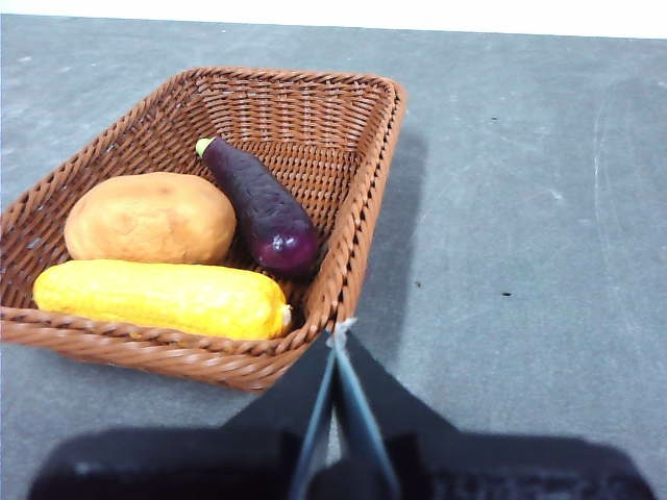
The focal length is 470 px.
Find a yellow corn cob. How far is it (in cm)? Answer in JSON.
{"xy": [216, 301], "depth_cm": 21.3}
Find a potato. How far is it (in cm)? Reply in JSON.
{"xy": [156, 216], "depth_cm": 24.1}
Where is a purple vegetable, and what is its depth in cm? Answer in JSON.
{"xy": [278, 231], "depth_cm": 25.1}
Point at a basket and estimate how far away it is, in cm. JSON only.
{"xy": [323, 129], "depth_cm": 39.9}
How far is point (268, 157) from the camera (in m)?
0.390
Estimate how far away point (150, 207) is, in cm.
24.2
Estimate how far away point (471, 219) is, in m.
0.343
